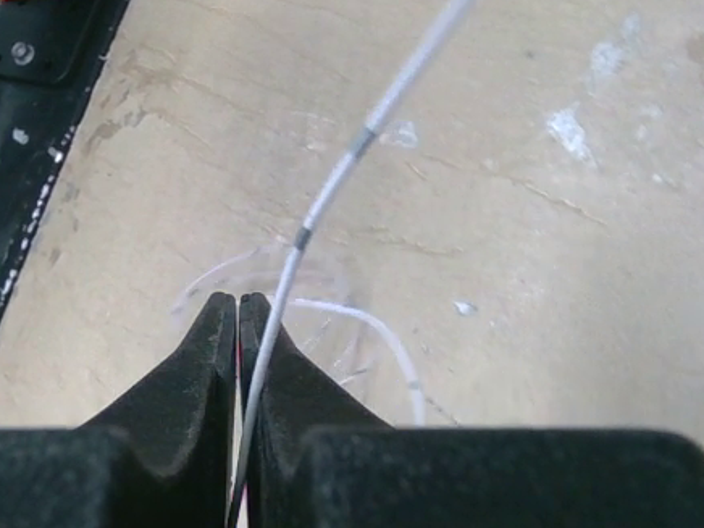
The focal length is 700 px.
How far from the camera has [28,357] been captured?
33.8cm

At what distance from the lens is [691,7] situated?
314 mm

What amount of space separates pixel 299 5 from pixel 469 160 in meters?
0.127

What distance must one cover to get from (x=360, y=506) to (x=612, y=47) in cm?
32.2

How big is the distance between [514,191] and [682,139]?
0.218 ft

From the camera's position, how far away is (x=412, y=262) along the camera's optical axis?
12.18 inches

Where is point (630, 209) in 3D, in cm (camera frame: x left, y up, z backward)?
(-10.8, 2.2, -29.6)

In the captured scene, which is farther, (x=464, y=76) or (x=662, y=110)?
(x=464, y=76)

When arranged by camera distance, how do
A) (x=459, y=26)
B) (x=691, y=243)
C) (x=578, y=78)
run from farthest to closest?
1. (x=459, y=26)
2. (x=578, y=78)
3. (x=691, y=243)

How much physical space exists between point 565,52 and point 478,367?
14.4 cm

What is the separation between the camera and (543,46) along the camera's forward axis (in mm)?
324

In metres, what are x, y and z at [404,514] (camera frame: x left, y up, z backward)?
(-0.002, -0.011, -0.033)

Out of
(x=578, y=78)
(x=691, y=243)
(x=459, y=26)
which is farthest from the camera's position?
(x=459, y=26)

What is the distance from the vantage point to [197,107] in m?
0.358

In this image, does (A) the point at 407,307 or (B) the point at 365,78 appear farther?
(B) the point at 365,78

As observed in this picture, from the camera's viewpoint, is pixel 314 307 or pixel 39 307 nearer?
pixel 314 307

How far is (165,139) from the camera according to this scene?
1.173 feet

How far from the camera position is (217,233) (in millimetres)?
334

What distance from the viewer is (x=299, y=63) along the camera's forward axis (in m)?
0.351

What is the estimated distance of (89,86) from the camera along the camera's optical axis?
0.378 metres

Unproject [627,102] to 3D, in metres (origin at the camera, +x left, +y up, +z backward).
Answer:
(-0.113, 0.068, -0.309)

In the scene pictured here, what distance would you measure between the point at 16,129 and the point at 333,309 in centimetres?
21.9

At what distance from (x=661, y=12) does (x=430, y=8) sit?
0.098 meters
